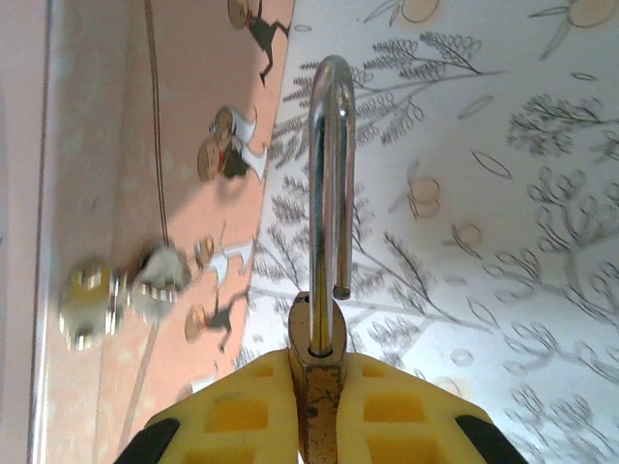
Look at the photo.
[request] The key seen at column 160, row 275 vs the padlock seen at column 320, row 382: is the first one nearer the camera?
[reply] nope
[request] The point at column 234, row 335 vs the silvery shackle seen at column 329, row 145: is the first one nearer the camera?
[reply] nope
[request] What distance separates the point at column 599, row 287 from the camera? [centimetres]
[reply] The camera is 10.7 centimetres from the point at column 599, row 287.
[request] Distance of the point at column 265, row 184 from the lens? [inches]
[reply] Estimated at 6.1 inches.
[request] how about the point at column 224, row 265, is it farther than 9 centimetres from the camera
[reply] yep
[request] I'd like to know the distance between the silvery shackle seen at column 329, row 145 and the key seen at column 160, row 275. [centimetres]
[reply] That's roughly 7.1 centimetres.
